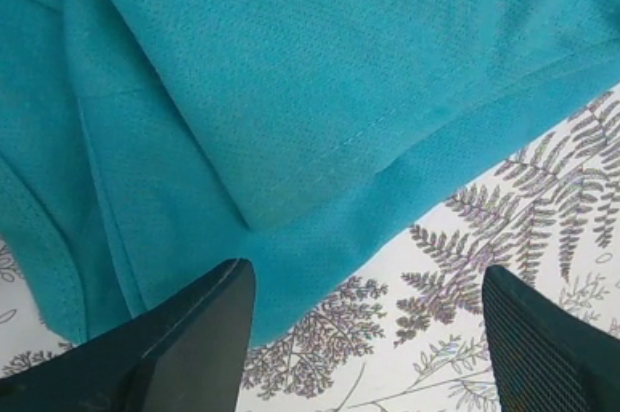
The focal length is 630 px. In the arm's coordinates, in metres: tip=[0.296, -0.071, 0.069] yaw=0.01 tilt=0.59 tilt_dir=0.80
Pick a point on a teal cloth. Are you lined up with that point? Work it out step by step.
Teal cloth: at (190, 40)
Where the gripper would land: (312, 214)
Gap right in the picture ≈ -0.029 m
Gap up in the picture ≈ 0.052 m
Picture right, in the arm's axes = (cos(yaw), sin(yaw)) = (cos(0.01), sin(0.01)) = (1.000, 0.010)
Picture up, in the arm's axes = (-sin(yaw), cos(yaw)) = (-0.010, 1.000)
Move = gap right × picture right + gap up × picture up = -0.029 × (1.000, 0.010) + 0.052 × (-0.010, 1.000) = (-0.030, 0.052) m
Target = tip + move = (0.296, -0.071) + (-0.030, 0.052) = (0.266, -0.019) m
Distance to move = √((-0.030)² + 0.052²) = 0.060 m
Lined up (within 0.02 m)? 0.060 ≥ 0.02, so no
